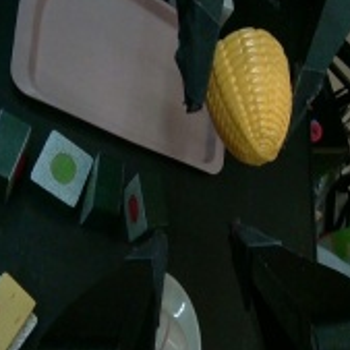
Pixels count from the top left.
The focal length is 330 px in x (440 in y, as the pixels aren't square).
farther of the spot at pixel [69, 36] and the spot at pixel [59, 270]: The spot at pixel [69, 36]
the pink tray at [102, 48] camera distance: 346 millimeters
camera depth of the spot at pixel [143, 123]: 343 millimeters
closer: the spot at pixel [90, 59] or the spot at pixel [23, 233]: The spot at pixel [23, 233]
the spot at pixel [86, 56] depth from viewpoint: 334 millimeters
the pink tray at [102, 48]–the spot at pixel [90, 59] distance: 19 millimeters
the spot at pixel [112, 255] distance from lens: 284 millimeters
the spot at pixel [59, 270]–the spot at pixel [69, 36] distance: 176 millimeters
